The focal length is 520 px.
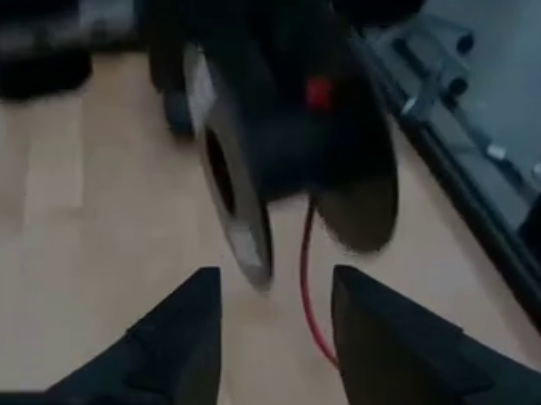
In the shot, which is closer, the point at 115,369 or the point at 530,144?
the point at 115,369

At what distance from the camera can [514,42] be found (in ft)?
8.134

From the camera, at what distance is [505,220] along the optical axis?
1.358ft

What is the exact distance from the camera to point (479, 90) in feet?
7.024

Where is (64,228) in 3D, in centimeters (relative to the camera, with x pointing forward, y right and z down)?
(37.4, -15.3, 2.0)

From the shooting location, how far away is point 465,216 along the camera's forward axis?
43.4cm

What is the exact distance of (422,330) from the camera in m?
0.077

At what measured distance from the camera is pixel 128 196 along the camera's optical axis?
405mm

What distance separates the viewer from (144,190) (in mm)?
411

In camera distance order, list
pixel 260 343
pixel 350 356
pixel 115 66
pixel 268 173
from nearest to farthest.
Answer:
1. pixel 350 356
2. pixel 268 173
3. pixel 260 343
4. pixel 115 66

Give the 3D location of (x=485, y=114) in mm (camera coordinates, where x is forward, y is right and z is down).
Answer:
(2023, 807, -335)

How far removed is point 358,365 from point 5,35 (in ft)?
0.504

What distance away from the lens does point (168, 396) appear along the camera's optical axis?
57 millimetres

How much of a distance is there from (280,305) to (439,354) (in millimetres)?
289

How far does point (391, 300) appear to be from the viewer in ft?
0.293

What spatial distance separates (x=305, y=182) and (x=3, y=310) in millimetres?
267

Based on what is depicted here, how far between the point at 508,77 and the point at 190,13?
2.356 meters

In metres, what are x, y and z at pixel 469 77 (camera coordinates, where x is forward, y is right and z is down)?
(2.202, 0.815, -0.517)

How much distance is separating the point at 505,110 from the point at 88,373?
2226 millimetres

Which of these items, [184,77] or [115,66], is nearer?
[184,77]

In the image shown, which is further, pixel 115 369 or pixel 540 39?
pixel 540 39

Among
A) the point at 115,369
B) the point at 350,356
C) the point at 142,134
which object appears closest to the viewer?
the point at 115,369
